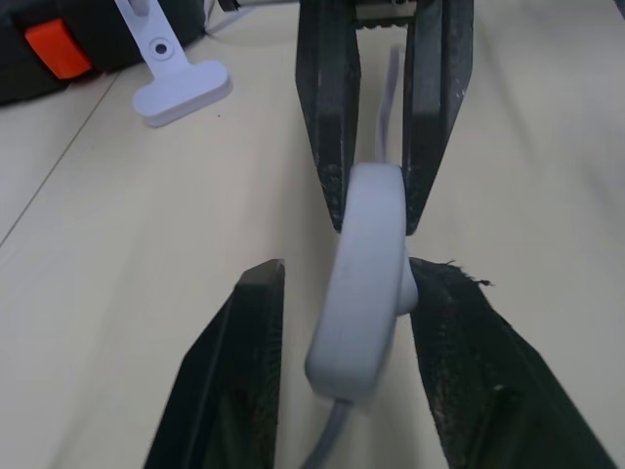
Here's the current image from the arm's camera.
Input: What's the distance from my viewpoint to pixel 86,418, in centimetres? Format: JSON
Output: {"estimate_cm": 17.2}
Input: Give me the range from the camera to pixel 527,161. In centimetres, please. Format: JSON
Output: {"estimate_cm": 20.1}
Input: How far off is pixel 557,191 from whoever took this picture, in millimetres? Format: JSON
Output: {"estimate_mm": 187}
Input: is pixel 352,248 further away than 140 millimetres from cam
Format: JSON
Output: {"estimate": false}
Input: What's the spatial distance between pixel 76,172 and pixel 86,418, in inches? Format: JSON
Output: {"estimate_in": 7.2}
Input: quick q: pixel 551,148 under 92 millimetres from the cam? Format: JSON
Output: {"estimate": false}
